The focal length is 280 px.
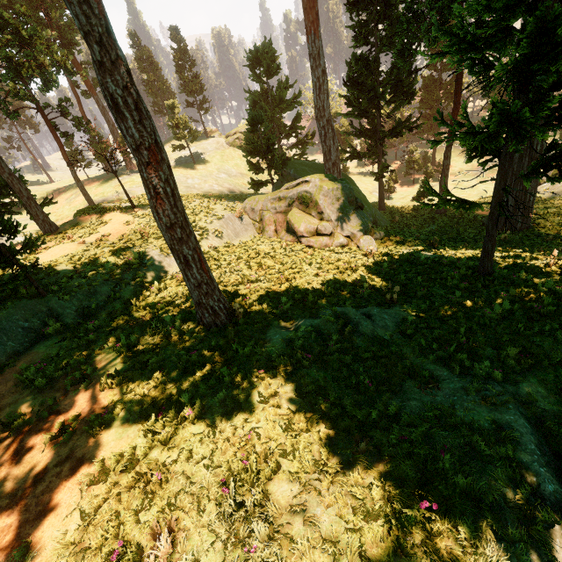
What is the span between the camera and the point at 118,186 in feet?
125

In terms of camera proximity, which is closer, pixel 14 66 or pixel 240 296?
pixel 240 296

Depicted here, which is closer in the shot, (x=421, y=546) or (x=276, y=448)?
(x=421, y=546)

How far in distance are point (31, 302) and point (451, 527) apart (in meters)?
12.4

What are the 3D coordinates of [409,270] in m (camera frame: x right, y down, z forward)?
(5.65, -0.44, 12.35)

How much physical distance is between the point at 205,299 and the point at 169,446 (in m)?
3.89

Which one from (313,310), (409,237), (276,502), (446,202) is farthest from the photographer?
(409,237)

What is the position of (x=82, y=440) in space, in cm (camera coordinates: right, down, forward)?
(-387, 310, 547)

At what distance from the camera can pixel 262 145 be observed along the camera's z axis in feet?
84.5

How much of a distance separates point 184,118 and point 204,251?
116ft

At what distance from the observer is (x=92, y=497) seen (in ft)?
14.4

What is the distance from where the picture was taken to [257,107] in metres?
30.8

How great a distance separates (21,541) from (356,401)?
5.75 metres

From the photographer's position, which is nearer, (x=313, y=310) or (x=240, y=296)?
(x=313, y=310)

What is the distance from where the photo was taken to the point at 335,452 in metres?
4.77

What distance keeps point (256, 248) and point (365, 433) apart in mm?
11391

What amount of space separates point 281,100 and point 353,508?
35583 millimetres

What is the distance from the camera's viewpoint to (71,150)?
156ft

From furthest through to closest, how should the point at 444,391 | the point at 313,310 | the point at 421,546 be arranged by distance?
the point at 313,310
the point at 444,391
the point at 421,546

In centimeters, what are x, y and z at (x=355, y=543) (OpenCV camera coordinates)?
(92, 327, 350)

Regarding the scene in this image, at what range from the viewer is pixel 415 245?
56.9ft

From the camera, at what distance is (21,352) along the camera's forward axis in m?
8.67

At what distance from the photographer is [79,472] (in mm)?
4848
